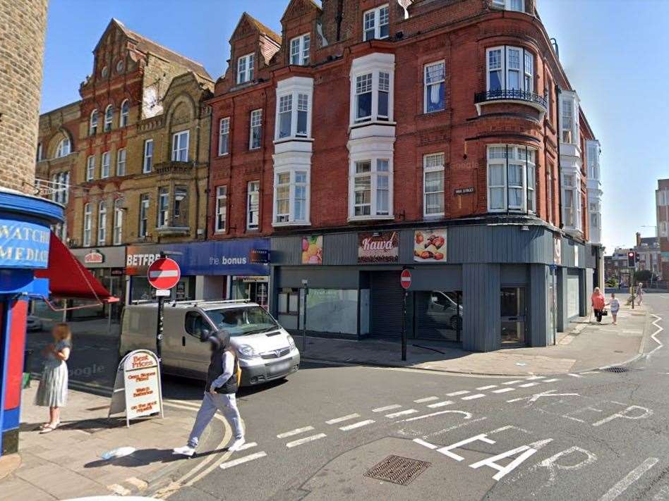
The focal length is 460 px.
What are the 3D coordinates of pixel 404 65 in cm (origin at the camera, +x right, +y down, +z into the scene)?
(275, -731, 1819)

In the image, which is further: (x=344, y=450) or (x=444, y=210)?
(x=444, y=210)

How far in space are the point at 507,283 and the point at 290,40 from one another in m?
15.2

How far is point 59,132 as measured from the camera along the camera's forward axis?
32.8 metres

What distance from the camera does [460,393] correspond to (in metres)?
9.62

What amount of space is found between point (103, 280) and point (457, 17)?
81.1 feet

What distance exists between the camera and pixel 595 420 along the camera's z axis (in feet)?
24.4

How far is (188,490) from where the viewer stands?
17.5 ft

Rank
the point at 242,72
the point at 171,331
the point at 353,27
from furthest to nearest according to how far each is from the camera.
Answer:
the point at 242,72
the point at 353,27
the point at 171,331

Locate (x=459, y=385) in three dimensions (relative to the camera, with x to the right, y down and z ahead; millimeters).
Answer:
(2874, 3089, 10520)

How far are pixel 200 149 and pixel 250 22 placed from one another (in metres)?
7.00

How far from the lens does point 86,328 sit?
979 inches

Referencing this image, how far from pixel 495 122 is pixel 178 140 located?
1757 cm

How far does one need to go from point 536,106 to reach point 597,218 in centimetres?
1505

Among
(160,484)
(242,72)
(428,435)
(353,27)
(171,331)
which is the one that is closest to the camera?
(160,484)

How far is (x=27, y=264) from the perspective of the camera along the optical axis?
19.7 ft

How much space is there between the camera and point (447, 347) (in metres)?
15.9

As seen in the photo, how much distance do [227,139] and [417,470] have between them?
2117 centimetres

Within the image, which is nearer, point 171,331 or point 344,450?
point 344,450

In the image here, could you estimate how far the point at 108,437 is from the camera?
712 centimetres

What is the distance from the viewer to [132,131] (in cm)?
2769

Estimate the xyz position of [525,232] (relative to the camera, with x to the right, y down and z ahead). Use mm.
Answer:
(6371, -613, 15258)

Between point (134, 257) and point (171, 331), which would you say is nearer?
point (171, 331)
